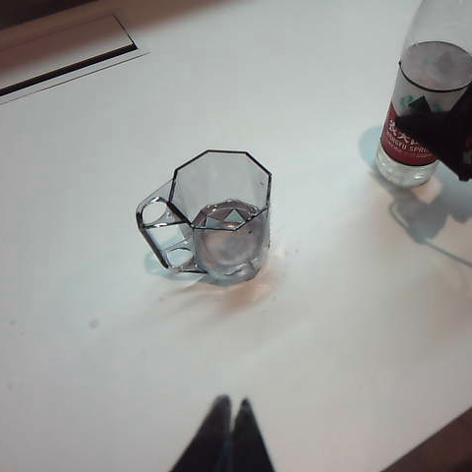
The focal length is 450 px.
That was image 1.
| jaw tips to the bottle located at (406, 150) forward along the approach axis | 350 millimeters. |
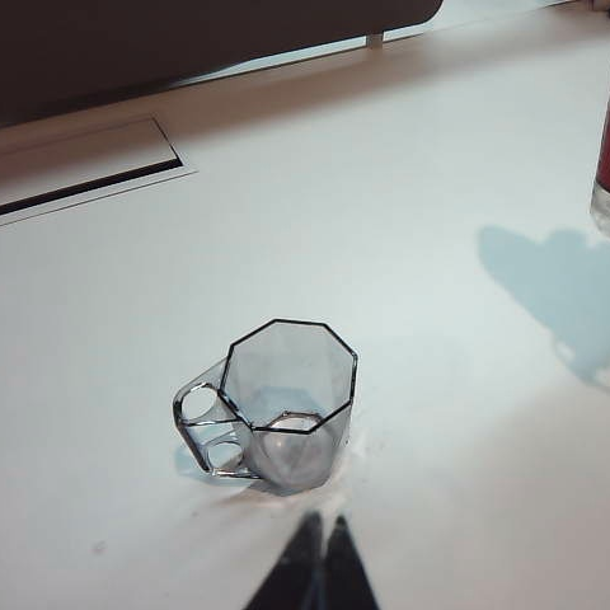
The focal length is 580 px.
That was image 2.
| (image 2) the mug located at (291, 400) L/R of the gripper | Left. |
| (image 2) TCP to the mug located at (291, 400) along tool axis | 270 millimeters. |
